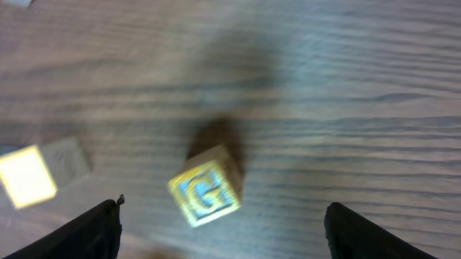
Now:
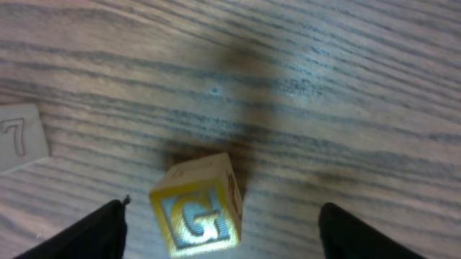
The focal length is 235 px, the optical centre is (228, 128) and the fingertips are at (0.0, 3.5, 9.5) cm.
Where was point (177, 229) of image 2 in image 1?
[194, 205]
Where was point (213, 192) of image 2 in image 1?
[213, 172]
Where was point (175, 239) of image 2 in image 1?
[194, 213]
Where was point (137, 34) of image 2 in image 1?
[138, 68]
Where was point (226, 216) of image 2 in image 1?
[226, 188]
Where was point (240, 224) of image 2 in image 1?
[240, 194]
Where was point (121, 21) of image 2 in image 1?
[125, 60]
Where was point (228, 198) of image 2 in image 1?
[225, 175]
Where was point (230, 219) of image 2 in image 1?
[229, 189]
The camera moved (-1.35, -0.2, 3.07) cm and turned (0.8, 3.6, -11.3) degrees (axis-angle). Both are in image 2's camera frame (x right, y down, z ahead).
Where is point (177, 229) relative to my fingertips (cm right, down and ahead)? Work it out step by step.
In image 1: (194, 205)
Lens distortion: small
Without the rotation = (194, 205) rotated by (-0.8, -3.6, 11.3) degrees = (164, 200)
Shift in y = 200 - 229 = -29 px
Pixels from centre = 200 - 128 = 72 px
Depth = (focal length * move down - pixels from centre * move ahead) / shift = (235 * (-0.2) - 72 * 3.07) / (-29) = (-47 - 221.04) / (-29) = -268.04 / (-29) = 9.2 cm
Right of the camera = (x - centre x) * depth / focal length = (177 - 228) * 9.2 / 235 = -2.0 cm
Down from the camera = (y - centre y) * depth / focal length = (229 - 128) * 9.2 / 235 = 4.0 cm
Offset = (right, down, depth) - fingertips = (-2.0, 4.0, 9.2) - (0.0, 3.5, 9.5) = (-2.0, 0.5, -0.3) cm
If I closed now, would that point be between the fingertips? yes
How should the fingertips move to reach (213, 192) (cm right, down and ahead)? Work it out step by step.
In image 1: (213, 172)
Lens distortion: small
Without the rotation = (213, 172) rotated by (-0.8, -3.6, 11.3) degrees = (189, 170)
Shift in x = 189 - 213 = -24 px
Pixels from centre = 189 - 228 = -39 px
Depth = (focal length * move right - pixels from centre * move ahead) / shift = (235 * (-1.35) - (-39) * 3.07) / (-24) = (-317.25 - (-119.73)) / (-24) = -197.52 / (-24) = 8.2 cm
Right of the camera = (x - centre x) * depth / focal length = (213 - 228) * 8.2 / 235 = -0.5 cm
Down from the camera = (y - centre y) * depth / focal length = (192 - 128) * 8.2 / 235 = 2.2 cm
Offset = (right, down, depth) - fingertips = (-0.5, 2.2, 8.2) - (0.0, 3.5, 9.5) = (-0.5, -1.3, -1.3) cm
If I closed now, would that point be between the fingertips? maybe
